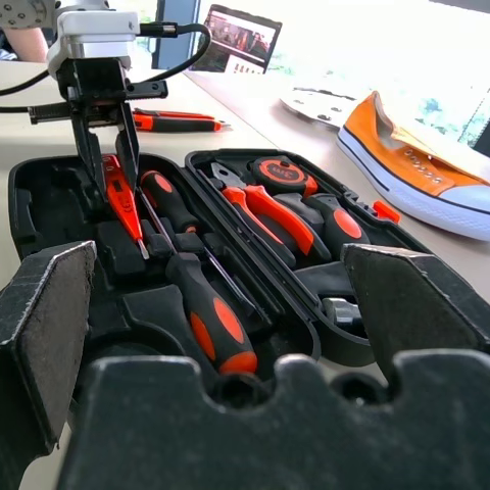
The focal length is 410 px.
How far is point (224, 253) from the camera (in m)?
0.283
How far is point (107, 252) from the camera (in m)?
0.262
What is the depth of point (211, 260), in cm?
27.3
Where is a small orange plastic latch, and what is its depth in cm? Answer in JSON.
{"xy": [385, 211], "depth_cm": 36.6}
